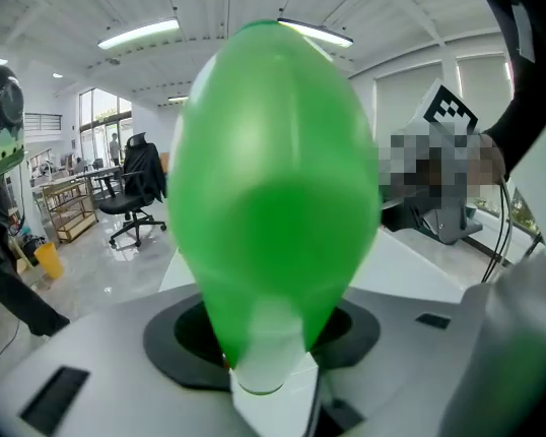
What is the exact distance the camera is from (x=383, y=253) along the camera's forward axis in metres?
0.46

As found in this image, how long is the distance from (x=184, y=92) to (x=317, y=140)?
5146 mm

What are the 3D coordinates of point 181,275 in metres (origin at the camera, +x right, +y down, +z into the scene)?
(-0.218, 0.144, 0.325)

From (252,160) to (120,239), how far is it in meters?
2.05

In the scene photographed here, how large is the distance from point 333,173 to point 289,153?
0.01 m

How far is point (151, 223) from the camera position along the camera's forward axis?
1.42 meters

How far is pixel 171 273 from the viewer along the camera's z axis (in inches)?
12.82

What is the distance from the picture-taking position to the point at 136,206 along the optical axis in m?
1.14

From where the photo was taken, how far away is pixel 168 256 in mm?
1138

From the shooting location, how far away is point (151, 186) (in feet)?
4.21

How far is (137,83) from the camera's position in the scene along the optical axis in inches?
76.22

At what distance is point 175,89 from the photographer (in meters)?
2.74

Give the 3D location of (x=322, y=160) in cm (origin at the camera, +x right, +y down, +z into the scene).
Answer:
(1.5, -1.7, 4.3)
